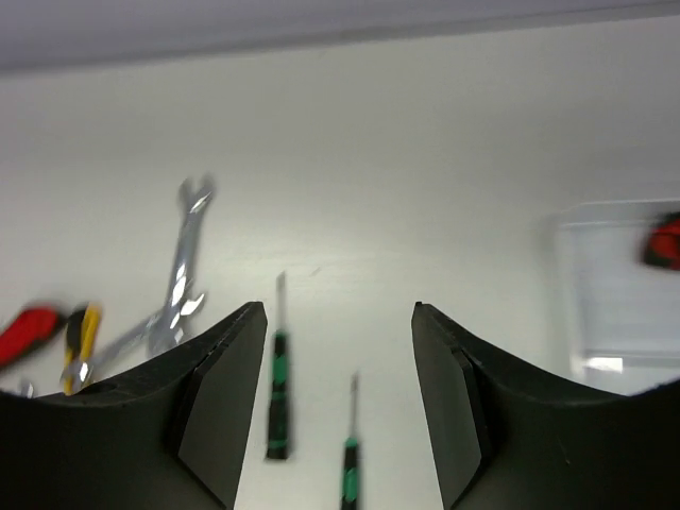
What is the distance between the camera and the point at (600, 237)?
Roughly 30.2 cm.

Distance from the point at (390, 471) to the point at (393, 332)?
Roughly 10.1 cm.

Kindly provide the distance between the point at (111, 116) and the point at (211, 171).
Roughly 14.3 cm.

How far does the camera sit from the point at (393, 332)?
Roughly 32.4 cm.

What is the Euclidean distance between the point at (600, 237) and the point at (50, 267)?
Roughly 49.0 cm.

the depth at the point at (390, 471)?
Roughly 30.6 cm.

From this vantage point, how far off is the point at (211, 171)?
Roughly 39.0 cm.

